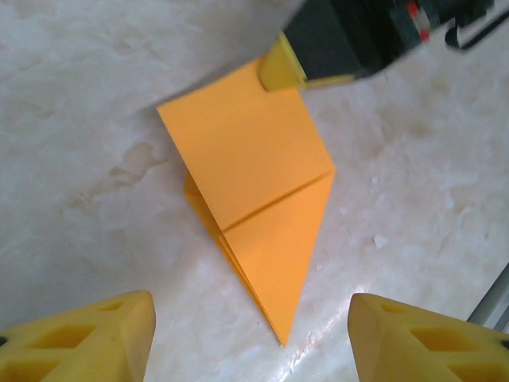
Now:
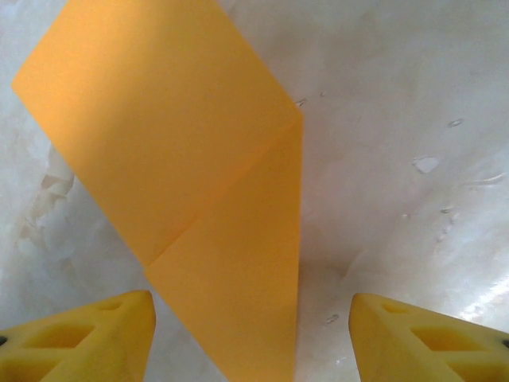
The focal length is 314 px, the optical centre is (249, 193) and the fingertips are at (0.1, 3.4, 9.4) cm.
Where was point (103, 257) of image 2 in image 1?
[158, 231]
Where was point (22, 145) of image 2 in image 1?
[97, 140]
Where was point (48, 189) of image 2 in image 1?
[116, 176]
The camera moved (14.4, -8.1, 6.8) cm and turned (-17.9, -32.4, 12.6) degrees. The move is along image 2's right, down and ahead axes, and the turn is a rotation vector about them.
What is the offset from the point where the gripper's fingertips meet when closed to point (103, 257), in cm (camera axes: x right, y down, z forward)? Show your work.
Same point in image 1: (158, 231)
Lens distortion: small
Without the rotation = (158, 231) rotated by (17.9, 32.4, -12.6) degrees = (340, 129)
Shift in x = 340 - 103 = 237 px
Pixels from centre = 340 - 249 = 91 px
Depth = (focal length * move right - pixels from centre * move ahead) / shift = (314 * 14.4 - 91 * 6.8) / 237 = (4521.6 - 618.8) / 237 = 3902.8 / 237 = 16.5 cm
Right of the camera = (x - centre x) * depth / focal length = (103 - 249) * 16.5 / 314 = -7.7 cm
Down from the camera = (y - centre y) * depth / focal length = (257 - 193) * 16.5 / 314 = 3.4 cm
From the fingertips = (right, down, depth) - fingertips = (-7.7, 3.4, 16.5) - (0.1, 3.4, 9.4) = (-7.8, 0.0, 7.1) cm
Between the fingers? no
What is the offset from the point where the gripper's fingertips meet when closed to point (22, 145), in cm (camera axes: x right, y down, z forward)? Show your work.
Same point in image 1: (97, 140)
Lens distortion: small
Without the rotation = (97, 140) rotated by (17.9, 32.4, -12.6) degrees = (262, 56)
Shift in x = 262 - 22 = 240 px
Pixels from centre = 262 - 249 = 13 px
Depth = (focal length * move right - pixels from centre * move ahead) / shift = (314 * 14.4 - 13 * 6.8) / 240 = (4521.6 - 88.4) / 240 = 4433.2 / 240 = 18.5 cm
Right of the camera ~ -13.6 cm
Down from the camera ~ -2.9 cm
From the fingertips = (right, down, depth) - fingertips = (-13.6, -2.9, 18.5) - (0.1, 3.4, 9.4) = (-13.7, -6.3, 9.1) cm
Between the fingers? no
